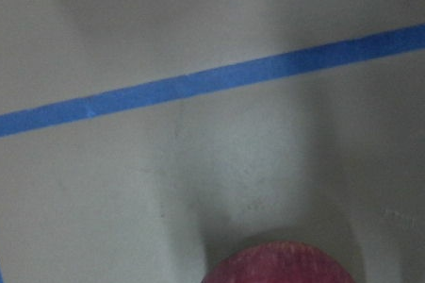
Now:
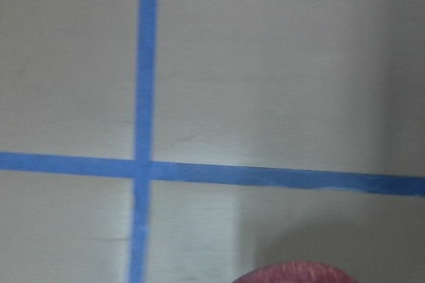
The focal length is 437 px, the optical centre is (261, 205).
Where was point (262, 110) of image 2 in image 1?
out of view
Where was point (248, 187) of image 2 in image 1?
out of view
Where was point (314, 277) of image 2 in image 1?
moved
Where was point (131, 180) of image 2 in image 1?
out of view
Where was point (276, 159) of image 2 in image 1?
out of view
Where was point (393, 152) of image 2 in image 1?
out of view
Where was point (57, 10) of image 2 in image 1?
out of view
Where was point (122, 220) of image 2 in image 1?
out of view
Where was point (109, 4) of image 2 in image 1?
out of view
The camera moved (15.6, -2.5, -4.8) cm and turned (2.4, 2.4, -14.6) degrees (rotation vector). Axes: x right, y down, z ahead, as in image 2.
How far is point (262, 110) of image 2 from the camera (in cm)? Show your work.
Match in image 1: out of view, so can't triangulate
Depth ≈ 22.8 cm
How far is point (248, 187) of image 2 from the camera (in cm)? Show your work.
Match in image 1: out of view, so can't triangulate
Depth ≈ 23.2 cm
